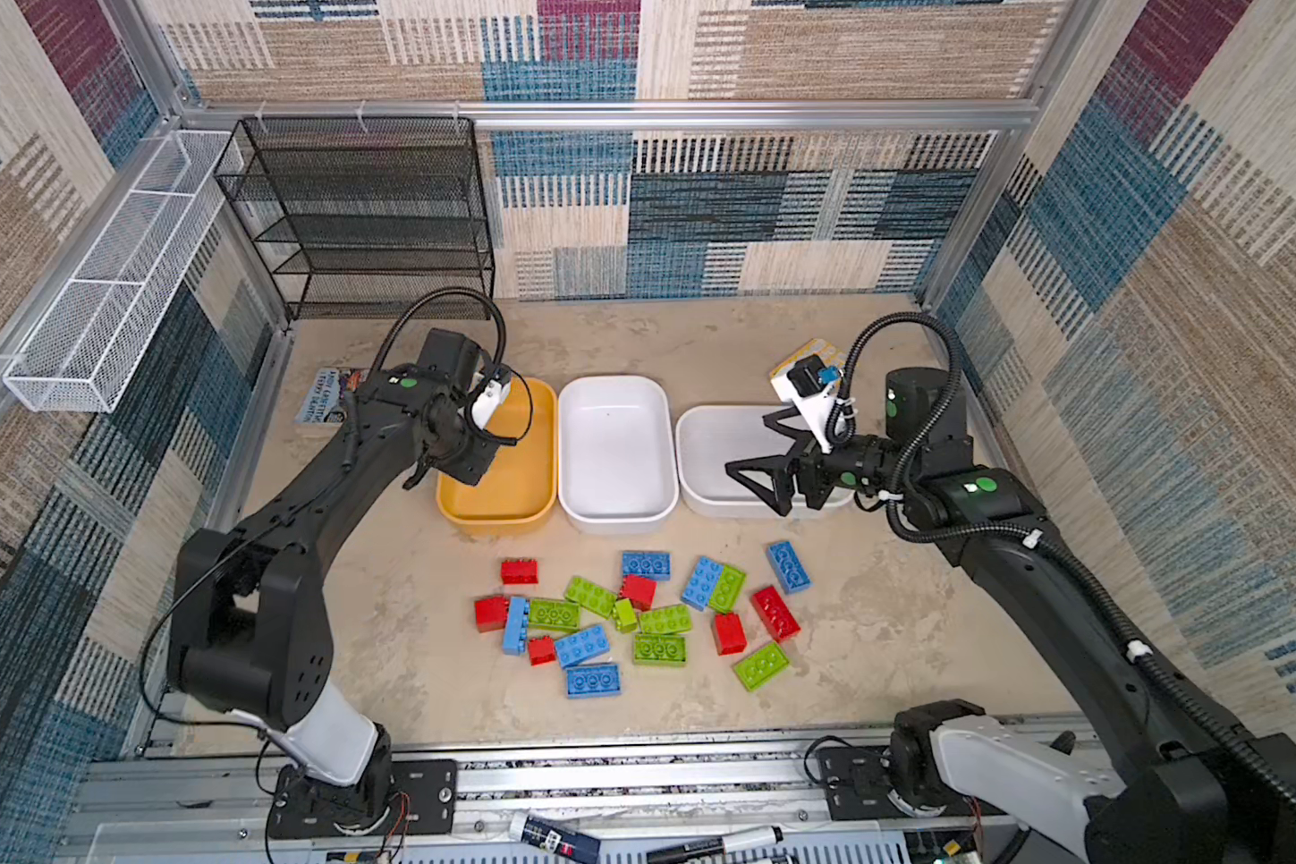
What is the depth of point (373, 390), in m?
0.63
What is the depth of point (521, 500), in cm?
97.4
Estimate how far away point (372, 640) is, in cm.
85.5
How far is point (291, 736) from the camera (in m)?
0.51
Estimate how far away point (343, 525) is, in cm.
52.6
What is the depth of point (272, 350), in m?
1.24
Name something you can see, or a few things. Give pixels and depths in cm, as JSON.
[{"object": "green lego plate", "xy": [764, 664], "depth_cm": 83.0}]
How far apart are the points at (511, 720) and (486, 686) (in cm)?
5.0
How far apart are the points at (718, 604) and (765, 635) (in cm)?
6.7
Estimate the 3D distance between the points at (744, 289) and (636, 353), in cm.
26.6
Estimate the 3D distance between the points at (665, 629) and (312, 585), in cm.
52.5
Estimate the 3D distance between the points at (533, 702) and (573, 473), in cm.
31.9
